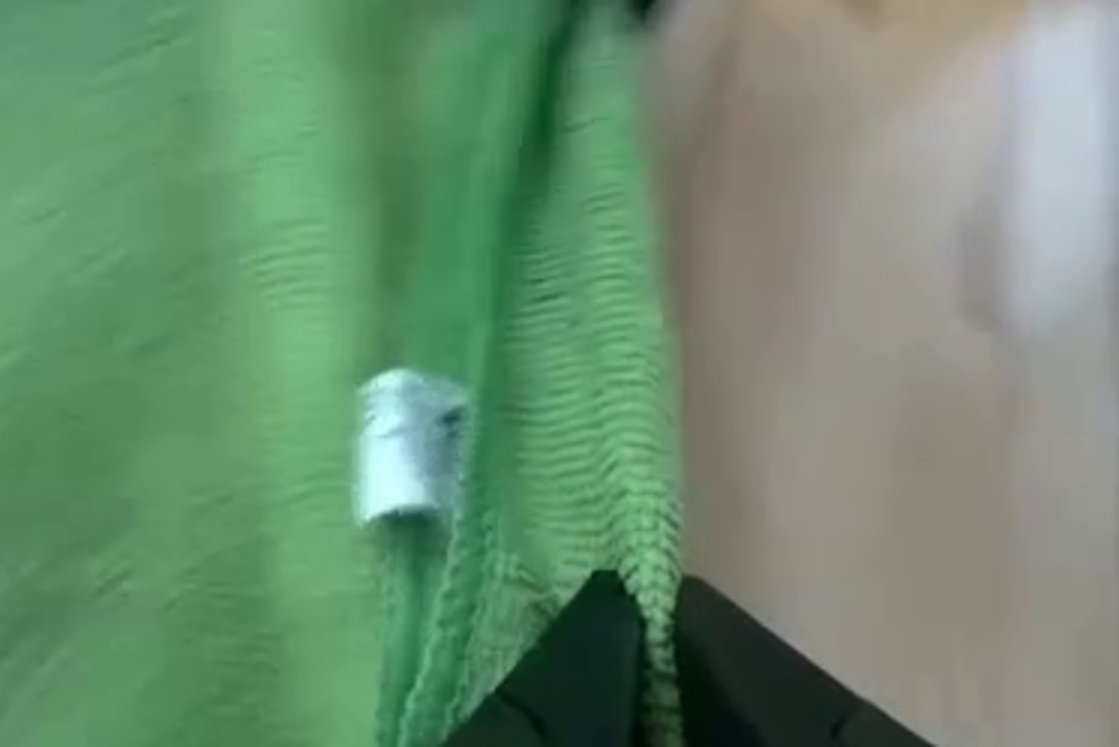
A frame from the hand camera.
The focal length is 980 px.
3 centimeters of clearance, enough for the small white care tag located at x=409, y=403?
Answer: yep
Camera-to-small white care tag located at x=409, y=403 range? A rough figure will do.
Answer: Approximately 12 centimeters.
